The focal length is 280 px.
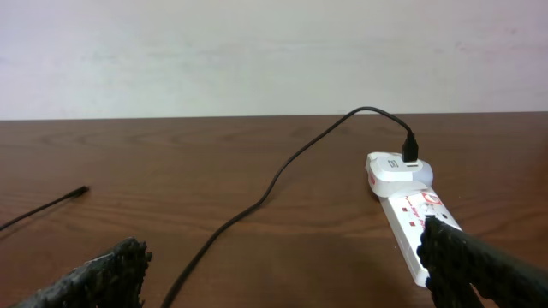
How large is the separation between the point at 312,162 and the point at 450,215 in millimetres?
197

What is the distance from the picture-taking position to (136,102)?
0.618 metres

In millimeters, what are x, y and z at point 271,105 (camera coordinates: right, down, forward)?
(1, -101, 601)

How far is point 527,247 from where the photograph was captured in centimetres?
28.3

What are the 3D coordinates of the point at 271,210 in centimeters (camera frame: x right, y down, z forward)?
(-0.1, 7.4, 35.6)

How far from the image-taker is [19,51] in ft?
1.905

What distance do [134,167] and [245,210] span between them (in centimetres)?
22.5

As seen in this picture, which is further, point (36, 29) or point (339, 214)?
point (36, 29)

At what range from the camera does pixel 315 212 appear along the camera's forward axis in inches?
13.67

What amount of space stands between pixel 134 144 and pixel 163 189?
0.591 ft

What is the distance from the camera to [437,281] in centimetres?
8.5

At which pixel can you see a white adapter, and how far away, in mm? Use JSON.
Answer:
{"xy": [396, 169], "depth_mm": 318}

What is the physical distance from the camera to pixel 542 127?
0.511 meters

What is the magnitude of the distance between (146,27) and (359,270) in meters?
0.554

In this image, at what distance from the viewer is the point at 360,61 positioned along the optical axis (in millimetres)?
541

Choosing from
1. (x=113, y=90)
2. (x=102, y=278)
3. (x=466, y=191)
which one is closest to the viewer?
(x=102, y=278)

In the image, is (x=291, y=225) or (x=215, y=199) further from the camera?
(x=215, y=199)

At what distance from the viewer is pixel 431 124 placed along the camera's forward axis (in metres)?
0.540
